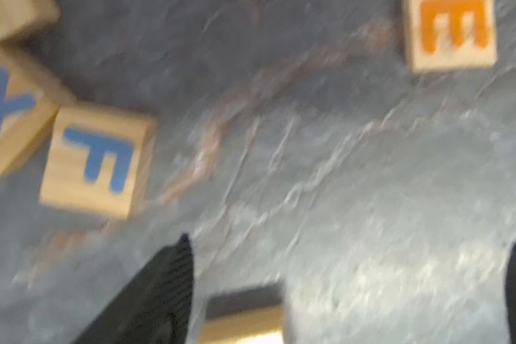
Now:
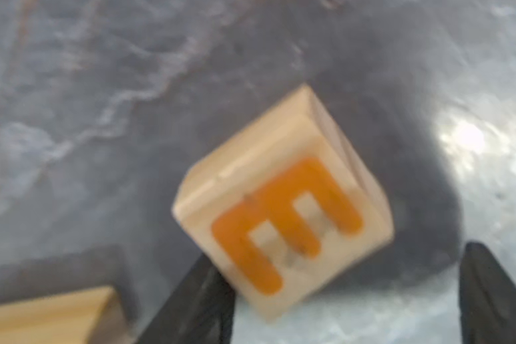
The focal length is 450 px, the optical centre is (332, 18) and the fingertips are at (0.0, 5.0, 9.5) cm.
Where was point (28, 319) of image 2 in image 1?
[241, 323]
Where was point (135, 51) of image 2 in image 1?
[304, 161]
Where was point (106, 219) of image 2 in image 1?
[281, 261]
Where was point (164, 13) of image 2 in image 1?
[321, 141]
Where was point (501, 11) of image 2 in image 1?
[493, 135]
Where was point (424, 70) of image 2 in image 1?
[455, 169]
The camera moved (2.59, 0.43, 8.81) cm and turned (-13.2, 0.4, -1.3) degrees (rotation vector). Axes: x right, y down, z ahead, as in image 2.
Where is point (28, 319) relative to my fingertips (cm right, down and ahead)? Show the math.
In image 1: (241, 323)
Lens distortion: small
Without the rotation = (241, 323) rotated by (13.2, -0.4, 1.3) degrees = (243, 189)
Shift in x = 243 - 28 = 215 px
Pixels from centre = 243 - 332 = -89 px
Depth = (focal length * move right - pixels from centre * move ahead) / shift = (450 * 2.59 - (-89) * 8.81) / 215 = (1165.5 - (-784.09)) / 215 = 1949.59 / 215 = 9.1 cm
Right of the camera ≈ -6.2 cm
Down from the camera ≈ 5.7 cm
Offset = (right, down, depth) - fingertips = (-6.2, 5.7, 9.1) - (0.0, 5.0, 9.5) = (-6.2, 0.7, -0.4) cm
Between the fingers? no
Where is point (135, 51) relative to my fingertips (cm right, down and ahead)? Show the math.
In image 1: (304, 161)
Lens distortion: small
Without the rotation = (304, 161) rotated by (13.2, -0.4, 1.3) degrees = (300, 52)
Shift in x = 300 - 135 = 165 px
Pixels from centre = 300 - 332 = -32 px
Depth = (focal length * move right - pixels from centre * move ahead) / shift = (450 * 2.59 - (-32) * 8.81) / 165 = (1165.5 - (-281.92)) / 165 = 1447.42 / 165 = 8.8 cm
Right of the camera = (x - centre x) * depth / focal length = (135 - 332) * 8.8 / 450 = -3.9 cm
Down from the camera = (y - centre y) * depth / focal length = (51 - 18) * 8.8 / 450 = 0.6 cm
Offset = (right, down, depth) - fingertips = (-3.9, 0.6, 8.8) - (0.0, 5.0, 9.5) = (-3.9, -4.4, -0.7) cm
Between the fingers? no
